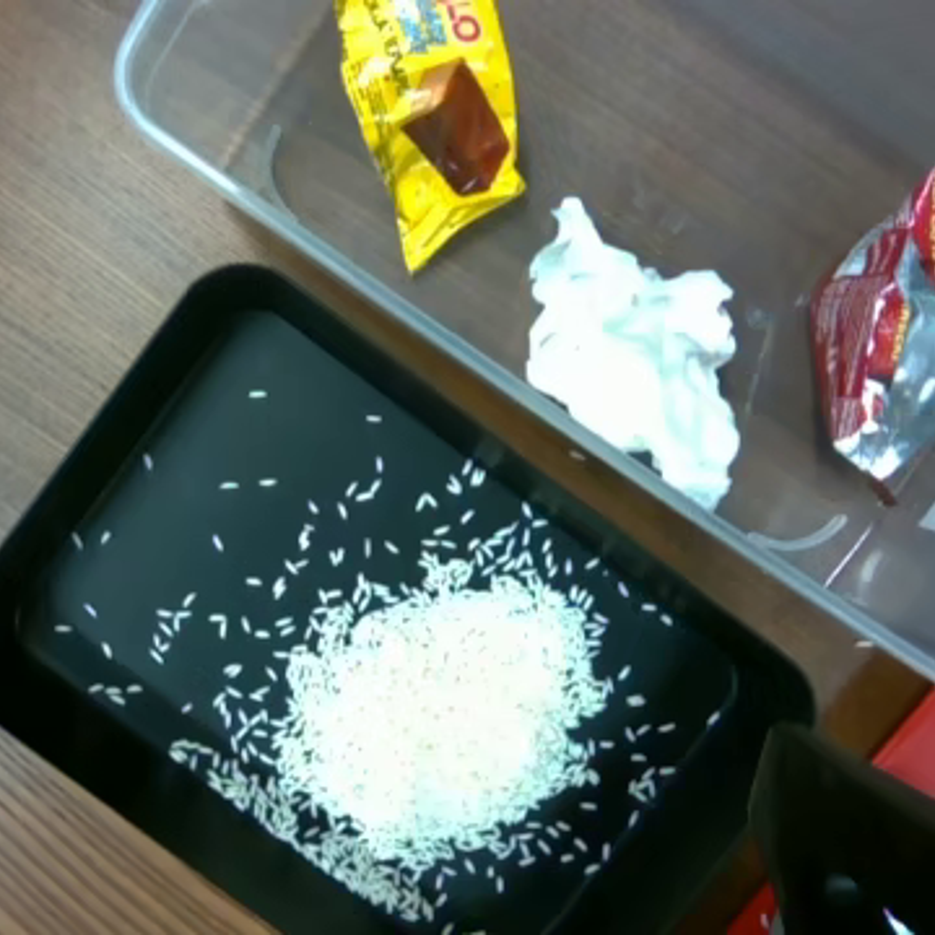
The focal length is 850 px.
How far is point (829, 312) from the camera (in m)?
0.308
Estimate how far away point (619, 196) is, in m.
0.328
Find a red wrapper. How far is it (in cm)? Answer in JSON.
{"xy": [905, 299], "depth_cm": 27.8}
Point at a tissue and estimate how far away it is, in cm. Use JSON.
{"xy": [632, 328], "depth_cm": 29.6}
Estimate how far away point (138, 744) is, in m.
0.337
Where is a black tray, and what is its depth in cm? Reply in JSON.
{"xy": [107, 554], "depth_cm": 33.4}
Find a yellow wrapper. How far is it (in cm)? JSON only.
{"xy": [409, 37], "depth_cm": 27.1}
